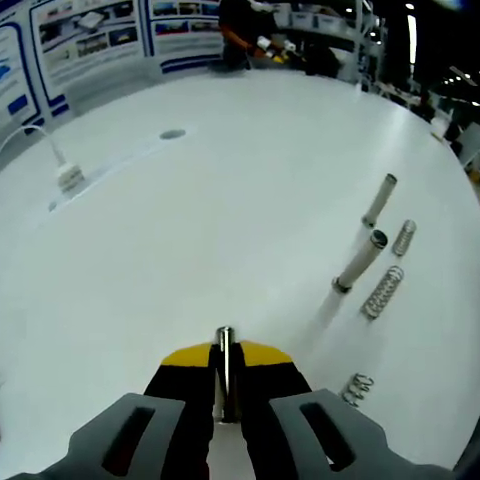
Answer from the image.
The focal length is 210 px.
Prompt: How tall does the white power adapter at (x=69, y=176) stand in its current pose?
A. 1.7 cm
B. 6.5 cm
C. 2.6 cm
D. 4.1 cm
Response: D

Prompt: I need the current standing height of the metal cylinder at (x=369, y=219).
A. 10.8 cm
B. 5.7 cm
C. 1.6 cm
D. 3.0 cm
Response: B

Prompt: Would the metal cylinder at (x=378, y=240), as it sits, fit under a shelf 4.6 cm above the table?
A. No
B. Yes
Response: A

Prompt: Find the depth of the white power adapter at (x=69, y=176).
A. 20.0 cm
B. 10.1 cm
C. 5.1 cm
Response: A

